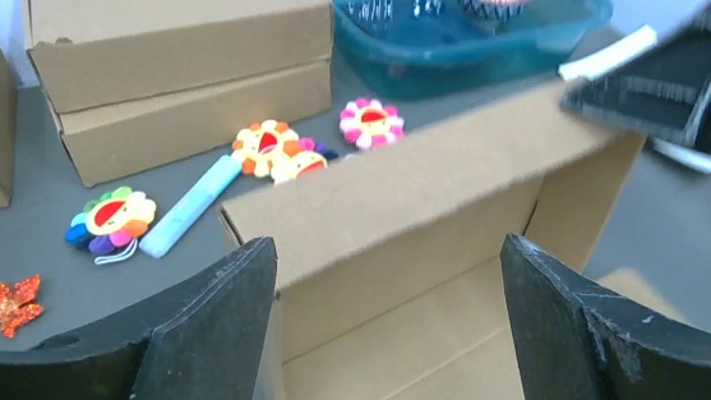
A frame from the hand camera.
Suppose the flower toy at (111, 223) is rotated so it points at the pale blue tube. Does it then point left or right in the camera's view? right
Turn this photo 90° to the right: does the flower toy end up above or below the pale blue tube? above
